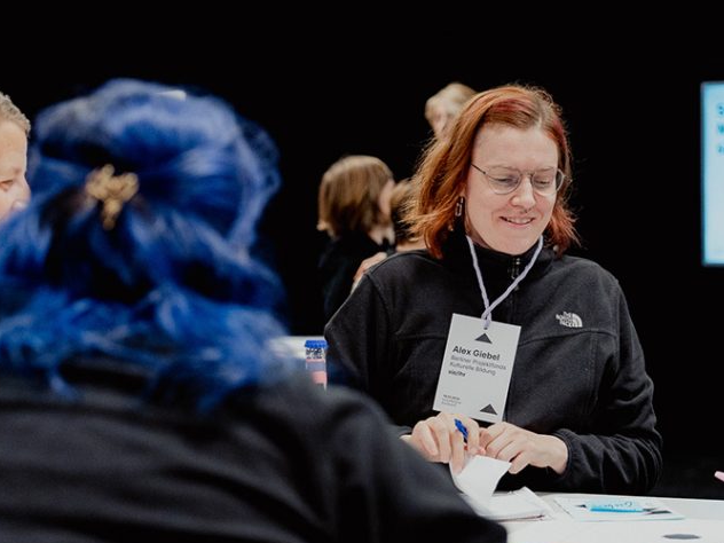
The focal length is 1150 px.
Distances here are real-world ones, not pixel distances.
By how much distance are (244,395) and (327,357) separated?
59.7 inches

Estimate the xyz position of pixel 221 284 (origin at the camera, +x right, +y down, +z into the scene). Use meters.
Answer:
(-0.12, 0.01, 0.94)

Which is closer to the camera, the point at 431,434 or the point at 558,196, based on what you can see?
the point at 431,434

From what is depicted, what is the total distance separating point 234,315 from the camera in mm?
926

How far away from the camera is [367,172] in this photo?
16.0 ft

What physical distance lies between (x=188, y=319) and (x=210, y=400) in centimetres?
7

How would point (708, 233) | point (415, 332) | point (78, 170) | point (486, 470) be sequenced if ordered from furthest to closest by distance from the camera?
point (708, 233) > point (415, 332) > point (486, 470) > point (78, 170)

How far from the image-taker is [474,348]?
2333mm

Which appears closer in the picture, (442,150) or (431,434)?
(431,434)

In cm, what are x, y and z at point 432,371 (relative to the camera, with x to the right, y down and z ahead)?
(14, 20, 234)

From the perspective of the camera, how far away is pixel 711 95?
17.5 ft

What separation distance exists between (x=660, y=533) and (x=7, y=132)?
134cm

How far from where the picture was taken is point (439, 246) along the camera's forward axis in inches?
96.6

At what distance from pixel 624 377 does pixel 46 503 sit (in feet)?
5.61

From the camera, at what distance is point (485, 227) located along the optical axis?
2.40 meters

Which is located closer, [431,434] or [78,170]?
[78,170]

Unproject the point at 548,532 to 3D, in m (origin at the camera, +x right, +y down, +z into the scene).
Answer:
(0.30, 0.42, 1.86)

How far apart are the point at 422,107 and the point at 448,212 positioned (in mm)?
4219

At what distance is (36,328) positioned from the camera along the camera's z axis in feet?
2.94

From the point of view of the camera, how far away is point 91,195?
3.09ft

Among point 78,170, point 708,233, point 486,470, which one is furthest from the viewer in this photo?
point 708,233

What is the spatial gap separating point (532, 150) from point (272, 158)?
1.33 meters

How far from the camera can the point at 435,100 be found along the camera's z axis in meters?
4.37
